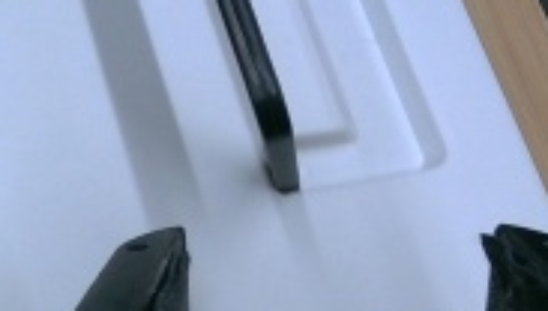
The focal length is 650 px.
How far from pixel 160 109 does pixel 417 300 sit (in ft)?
0.28

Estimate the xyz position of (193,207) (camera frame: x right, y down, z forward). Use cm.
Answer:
(-2.0, 1.4, 16.5)

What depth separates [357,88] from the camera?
21.0 cm

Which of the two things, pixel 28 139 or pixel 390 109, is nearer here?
pixel 28 139

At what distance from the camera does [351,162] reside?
19.3 centimetres

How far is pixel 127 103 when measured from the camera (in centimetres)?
17.3

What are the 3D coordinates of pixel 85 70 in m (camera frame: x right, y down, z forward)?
(-0.049, -0.022, 0.174)

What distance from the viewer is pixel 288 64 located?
205mm

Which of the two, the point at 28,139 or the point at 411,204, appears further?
the point at 411,204

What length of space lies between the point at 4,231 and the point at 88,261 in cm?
1.9

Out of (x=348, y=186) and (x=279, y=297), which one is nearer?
(x=279, y=297)

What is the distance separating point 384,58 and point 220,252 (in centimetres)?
9.5

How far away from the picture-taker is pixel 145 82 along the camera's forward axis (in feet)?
0.58

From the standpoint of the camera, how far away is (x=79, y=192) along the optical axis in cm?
15.6

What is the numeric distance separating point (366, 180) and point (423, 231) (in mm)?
22

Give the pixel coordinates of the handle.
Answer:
(241,37)

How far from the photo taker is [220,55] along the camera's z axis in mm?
190

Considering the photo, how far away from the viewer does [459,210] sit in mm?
194
